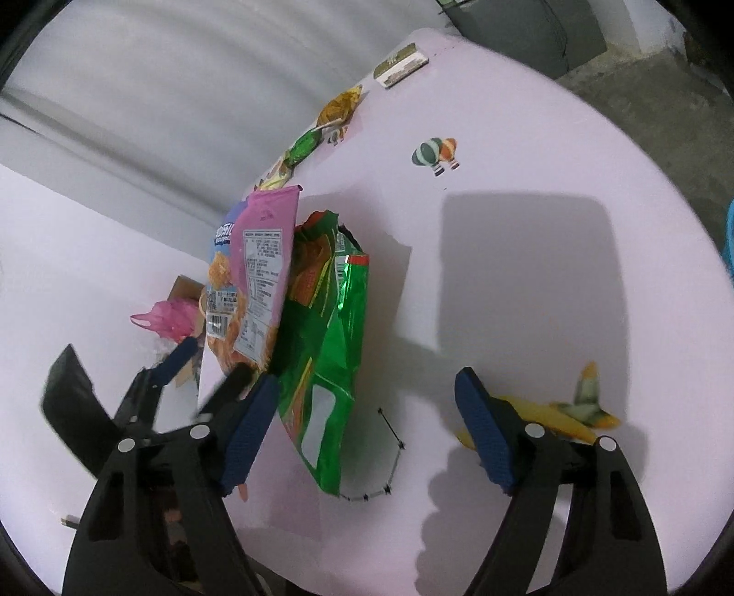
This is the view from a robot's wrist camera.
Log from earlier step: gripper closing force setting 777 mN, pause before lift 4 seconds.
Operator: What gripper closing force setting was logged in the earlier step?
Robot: The gripper closing force setting was 777 mN.
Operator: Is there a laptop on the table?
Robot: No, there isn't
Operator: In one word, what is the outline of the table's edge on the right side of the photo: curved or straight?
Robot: Curved
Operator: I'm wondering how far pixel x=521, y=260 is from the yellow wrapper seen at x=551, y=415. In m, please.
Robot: approx 0.073 meters
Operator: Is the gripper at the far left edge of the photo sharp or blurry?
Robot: Blurry
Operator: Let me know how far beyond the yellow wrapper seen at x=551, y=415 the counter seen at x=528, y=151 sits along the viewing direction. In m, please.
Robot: The counter seen at x=528, y=151 is 0.044 meters farther back.
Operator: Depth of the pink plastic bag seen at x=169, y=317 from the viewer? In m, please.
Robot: About 1.094 meters.
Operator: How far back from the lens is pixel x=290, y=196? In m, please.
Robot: The camera is 0.204 meters from pixel x=290, y=196.
